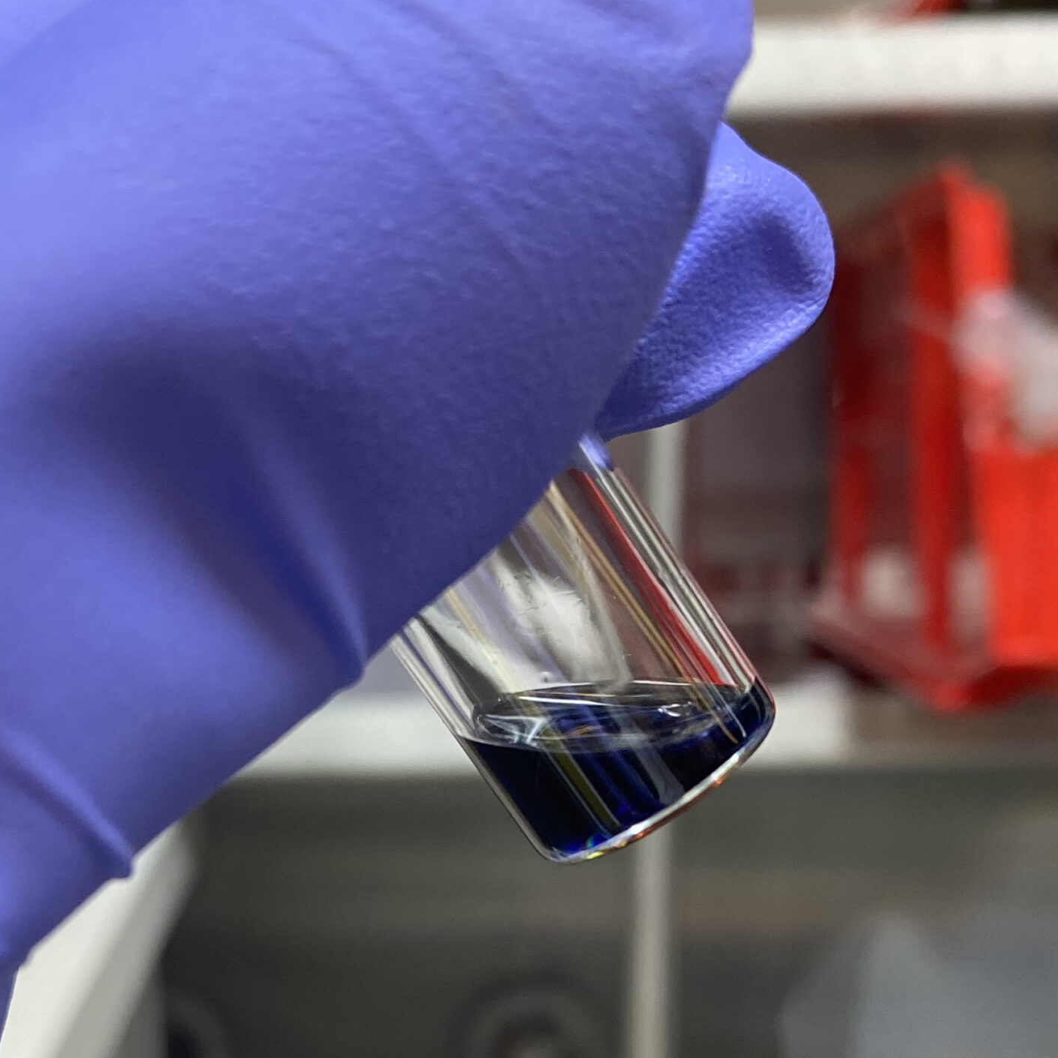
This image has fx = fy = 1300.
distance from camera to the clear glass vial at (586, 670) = 68 millimetres
